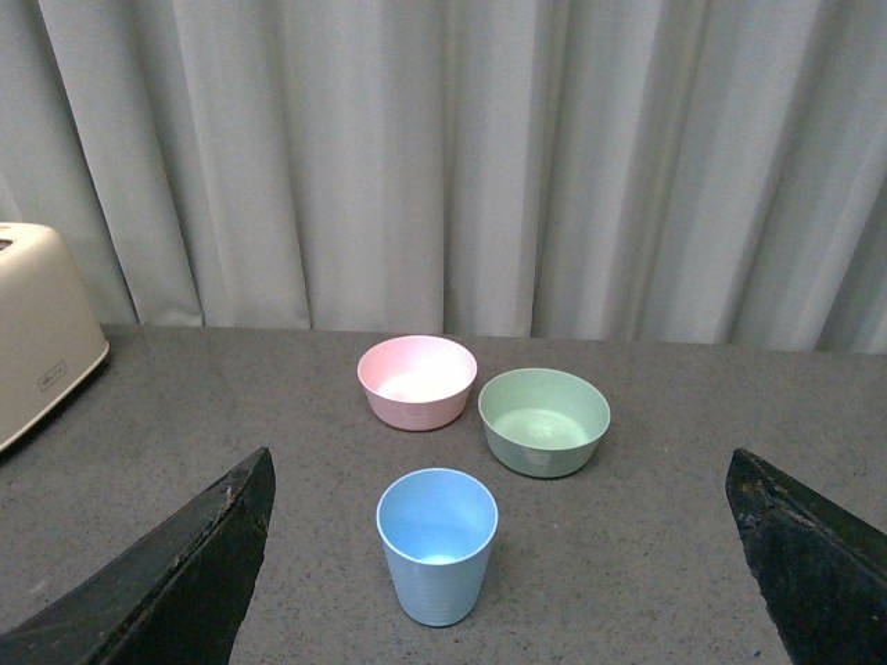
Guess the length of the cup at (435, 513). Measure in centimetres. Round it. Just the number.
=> 10
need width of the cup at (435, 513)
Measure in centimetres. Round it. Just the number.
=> 6
